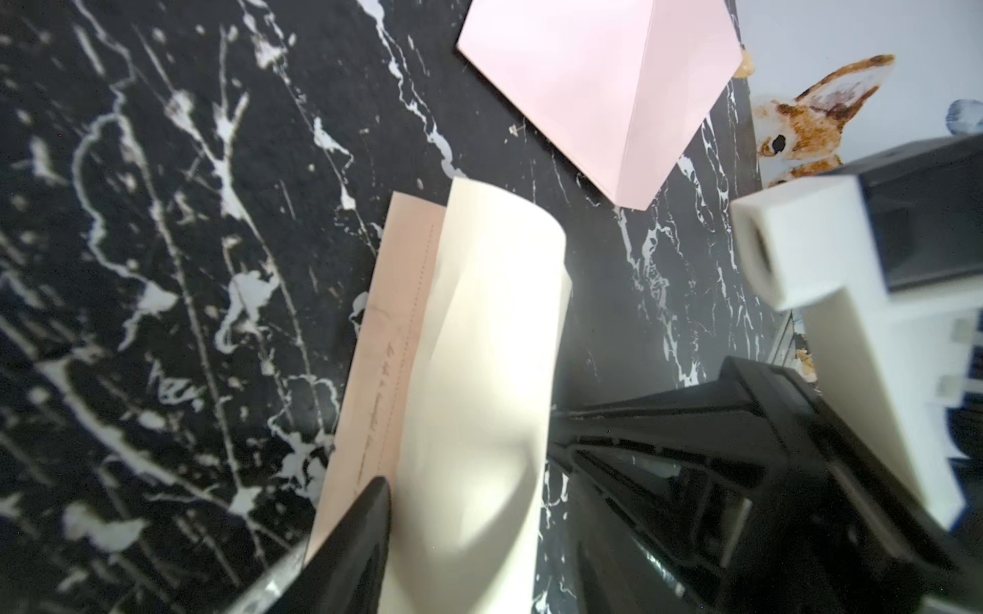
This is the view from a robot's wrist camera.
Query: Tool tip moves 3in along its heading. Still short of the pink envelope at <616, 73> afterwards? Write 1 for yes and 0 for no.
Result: 1
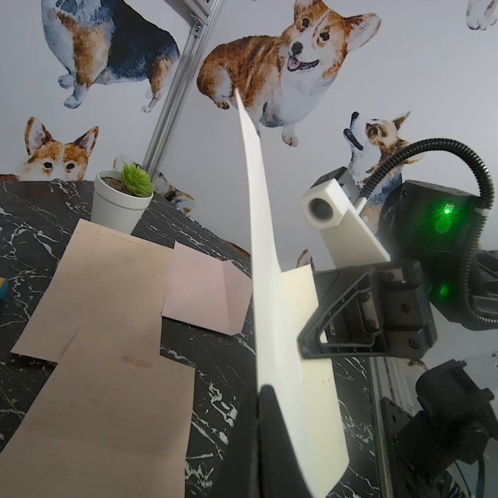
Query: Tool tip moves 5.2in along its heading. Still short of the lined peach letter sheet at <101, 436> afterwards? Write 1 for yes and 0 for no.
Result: 0
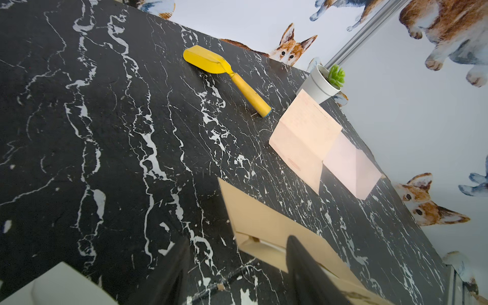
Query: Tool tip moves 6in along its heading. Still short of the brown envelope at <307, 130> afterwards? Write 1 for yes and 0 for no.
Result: 1
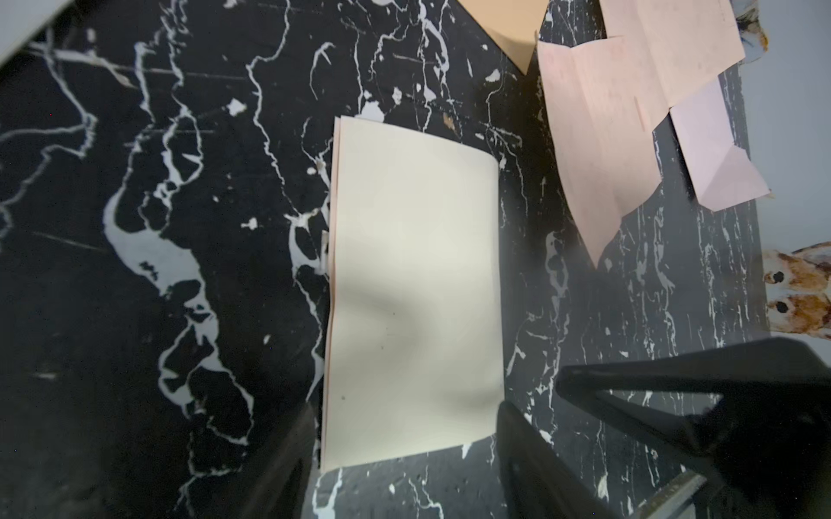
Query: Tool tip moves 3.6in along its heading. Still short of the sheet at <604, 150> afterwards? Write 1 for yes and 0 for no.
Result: 1
